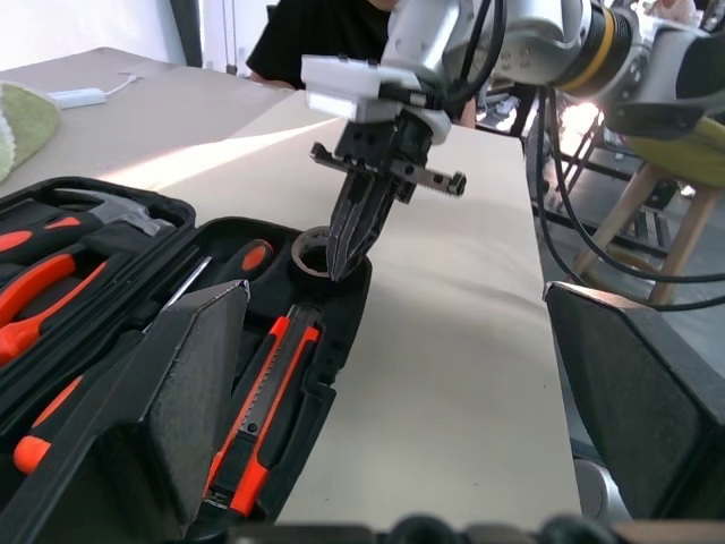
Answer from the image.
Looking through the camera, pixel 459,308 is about 33.0 cm away.
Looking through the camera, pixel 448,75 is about 26.3 cm away.
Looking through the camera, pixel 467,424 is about 24.8 cm away.
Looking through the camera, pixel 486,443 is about 24.0 cm away.
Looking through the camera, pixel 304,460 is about 20.8 cm away.
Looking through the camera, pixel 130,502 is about 6.1 cm away.
